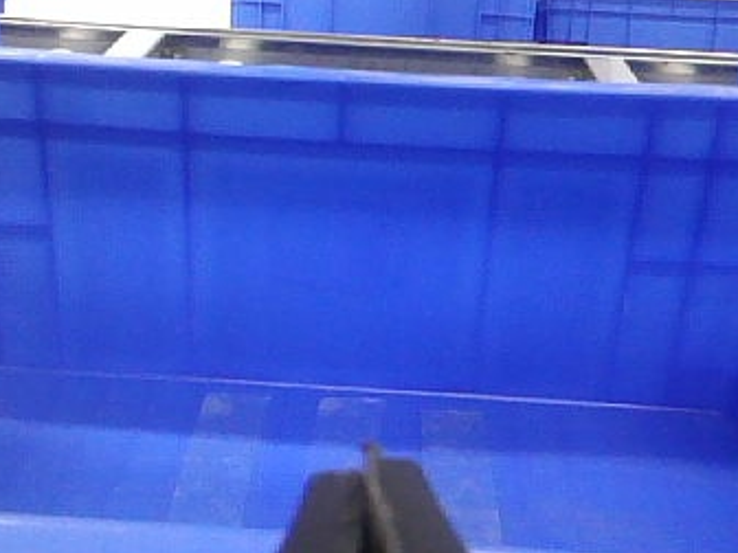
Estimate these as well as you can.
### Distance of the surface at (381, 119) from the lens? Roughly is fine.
47 centimeters.

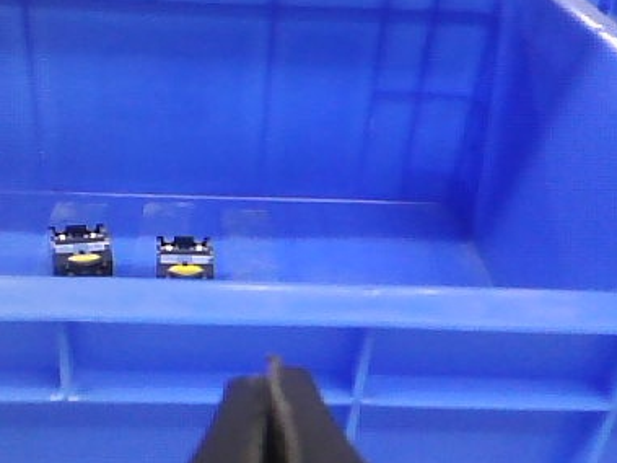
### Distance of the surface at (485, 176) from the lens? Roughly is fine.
48 centimeters.

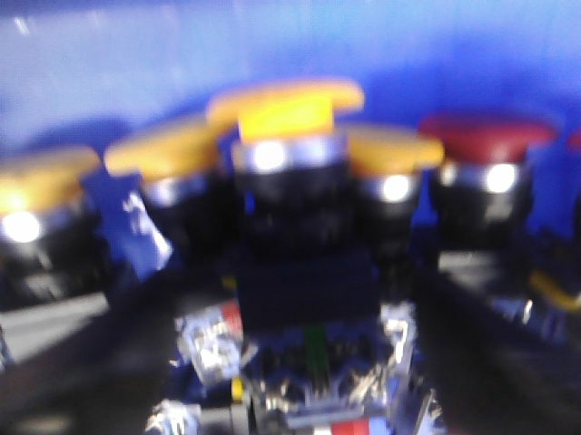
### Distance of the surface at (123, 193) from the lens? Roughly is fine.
16 centimeters.

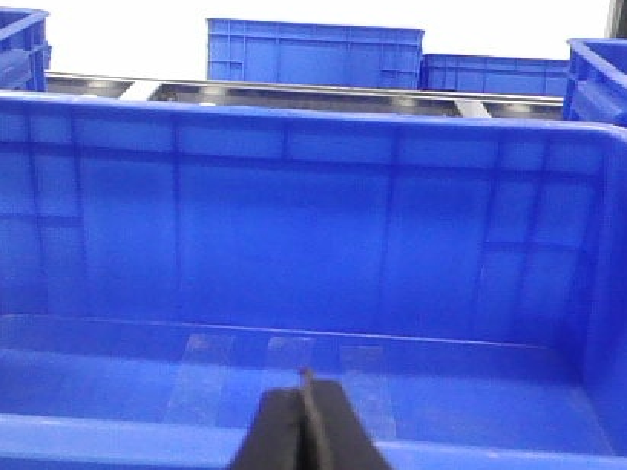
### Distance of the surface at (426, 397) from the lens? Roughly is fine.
47 centimeters.

